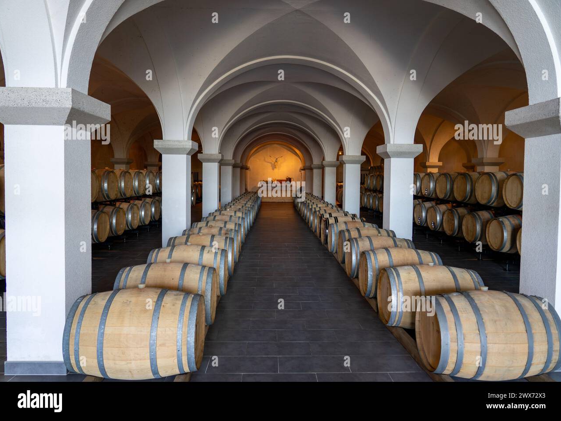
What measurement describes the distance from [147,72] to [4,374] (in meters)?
6.26

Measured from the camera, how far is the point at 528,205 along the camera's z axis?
4.20 m

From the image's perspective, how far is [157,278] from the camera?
4.36 meters

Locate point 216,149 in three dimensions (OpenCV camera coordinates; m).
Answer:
(-2.29, -2.18, 14.01)

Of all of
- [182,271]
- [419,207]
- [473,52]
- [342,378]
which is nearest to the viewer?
[342,378]

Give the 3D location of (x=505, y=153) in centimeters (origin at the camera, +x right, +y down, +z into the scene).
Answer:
(1242, -316, 2142)

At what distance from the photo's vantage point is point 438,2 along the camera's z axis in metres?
5.28

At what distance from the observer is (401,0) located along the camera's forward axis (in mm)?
6690

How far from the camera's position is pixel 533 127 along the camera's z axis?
13.1 feet

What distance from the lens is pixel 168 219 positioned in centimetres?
891

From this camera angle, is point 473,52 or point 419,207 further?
point 419,207

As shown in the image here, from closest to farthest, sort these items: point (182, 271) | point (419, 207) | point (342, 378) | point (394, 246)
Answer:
point (342, 378) < point (182, 271) < point (394, 246) < point (419, 207)

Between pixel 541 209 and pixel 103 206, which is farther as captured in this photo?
pixel 103 206

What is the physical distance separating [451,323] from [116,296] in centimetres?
282

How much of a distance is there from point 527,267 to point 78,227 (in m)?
4.71

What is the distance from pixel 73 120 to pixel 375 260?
3999 millimetres

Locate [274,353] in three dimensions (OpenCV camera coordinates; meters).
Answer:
(-0.06, 1.52, 4.13)

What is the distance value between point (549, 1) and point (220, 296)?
4995 millimetres

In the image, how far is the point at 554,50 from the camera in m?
3.71

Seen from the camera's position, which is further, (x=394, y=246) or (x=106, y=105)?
(x=394, y=246)

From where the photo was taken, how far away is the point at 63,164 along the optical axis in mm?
3572

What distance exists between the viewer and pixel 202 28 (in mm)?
7477

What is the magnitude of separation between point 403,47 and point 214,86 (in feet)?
14.2
